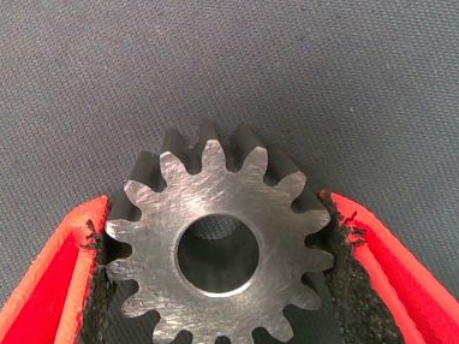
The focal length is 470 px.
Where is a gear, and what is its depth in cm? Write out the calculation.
Position in the image: (213, 288)
Opposite edges: (160, 317), (293, 165)
Size in pixels = sqrt((293 - 160)^2 + (317 - 165)^2) = 202 px
Physical size: about 3.6 cm
Depth = focal length * physical size / size in pixels = 470 * 3.6 / 202 = 8.4 cm
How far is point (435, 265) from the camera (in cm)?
10.7
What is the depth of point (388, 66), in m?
0.104
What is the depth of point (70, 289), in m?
0.071
